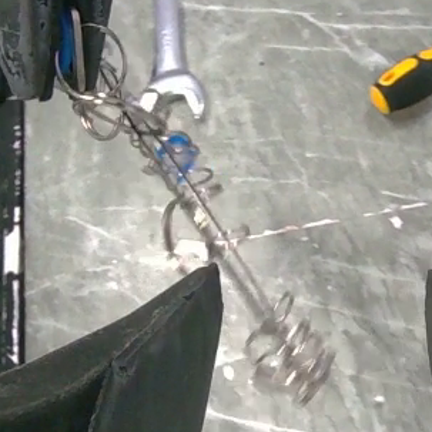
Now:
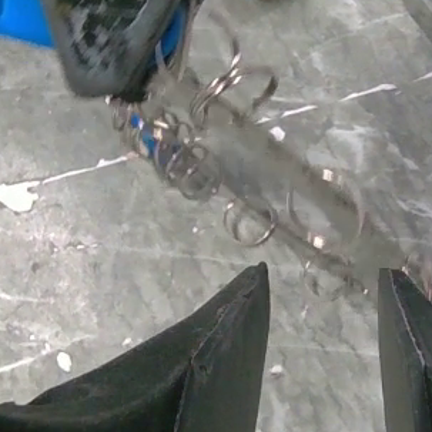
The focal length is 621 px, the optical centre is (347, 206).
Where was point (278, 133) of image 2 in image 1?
[396, 221]
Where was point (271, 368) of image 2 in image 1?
[375, 397]
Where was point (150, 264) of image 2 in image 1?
[295, 309]
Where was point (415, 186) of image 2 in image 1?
out of view
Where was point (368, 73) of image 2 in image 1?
out of view
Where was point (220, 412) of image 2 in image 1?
on the gripper
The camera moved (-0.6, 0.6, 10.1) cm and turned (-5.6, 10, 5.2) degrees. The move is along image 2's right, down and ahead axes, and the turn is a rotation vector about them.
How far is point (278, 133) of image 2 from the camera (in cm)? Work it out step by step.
Match in image 1: (396, 221)
Lens distortion: small
With the camera's turn undone = (396, 221) rotated by (5.6, -10, -5.2) degrees = (286, 161)
Disparity in y = 161 - 133 = 28 px
Pixels from centre = 161 - 206 = -45 px
Depth = (focal length * move down - pixels from centre * move ahead) / disparity = (621 * 0.6 - (-45) * 10.1) / 28 = (372.6 - (-454.5)) / 28 = 827.1 / 28 = 29.5 cm
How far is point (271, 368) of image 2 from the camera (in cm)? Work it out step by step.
Match in image 1: (375, 397)
Lens distortion: small
With the camera's turn undone = (375, 397) rotated by (5.6, -10, -5.2) degrees = (281, 335)
Disparity in y = 335 - 368 = -33 px
Pixels from centre = 335 - 206 = 129 px
Depth = (focal length * move down - pixels from centre * move ahead) / disparity = (621 * 0.6 - 129 * 10.1) / (-33) = (372.6 - 1302.9) / (-33) = -930.3 / (-33) = 28.2 cm
